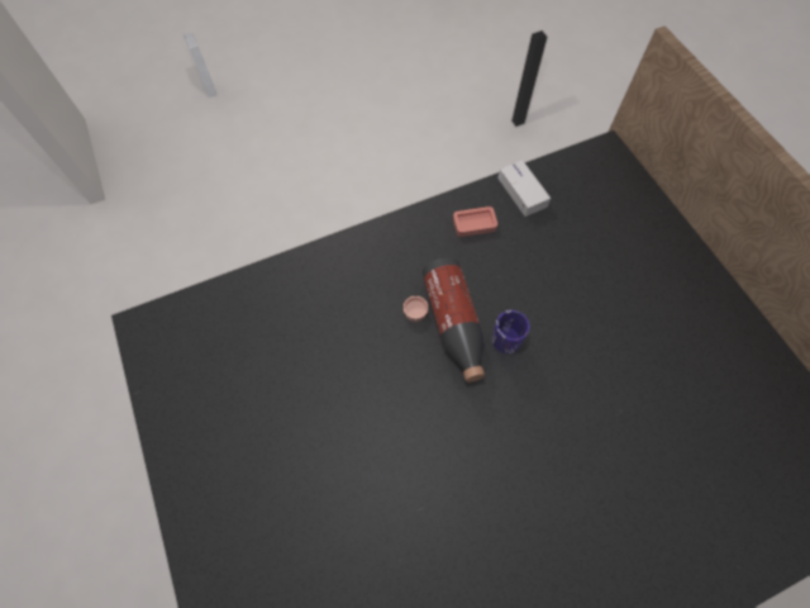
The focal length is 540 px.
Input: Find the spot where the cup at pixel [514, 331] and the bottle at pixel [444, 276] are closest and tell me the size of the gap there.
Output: 1.9 cm.
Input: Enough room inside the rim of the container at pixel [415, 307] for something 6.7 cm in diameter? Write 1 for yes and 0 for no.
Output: 0
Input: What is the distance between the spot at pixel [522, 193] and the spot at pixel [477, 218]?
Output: 9.3 cm.
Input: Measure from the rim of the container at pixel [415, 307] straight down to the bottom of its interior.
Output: 1.2 cm.
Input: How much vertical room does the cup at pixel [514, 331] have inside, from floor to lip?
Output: 5.9 cm.
